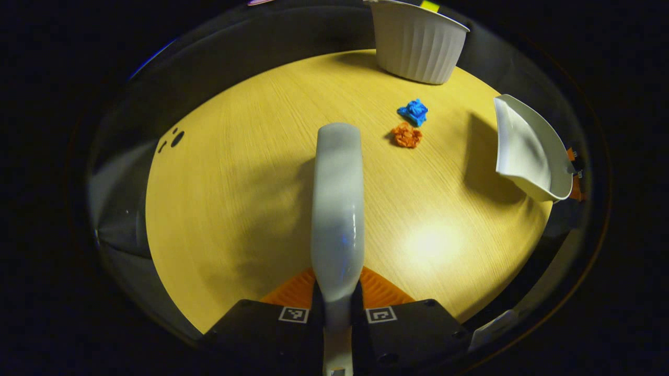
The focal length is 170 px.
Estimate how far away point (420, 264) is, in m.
0.14
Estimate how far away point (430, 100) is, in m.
0.22
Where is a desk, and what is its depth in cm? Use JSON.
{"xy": [235, 183], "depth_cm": 19.0}
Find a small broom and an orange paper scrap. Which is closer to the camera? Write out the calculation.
Small broom: pixel (337, 198), depth ≈ 10.7 cm
Orange paper scrap: pixel (407, 135), depth ≈ 17.1 cm
Comparison: 10.7 < 17.1
Closer: small broom
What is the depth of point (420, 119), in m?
0.19
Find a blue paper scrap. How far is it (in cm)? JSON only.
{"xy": [413, 112], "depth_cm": 18.9}
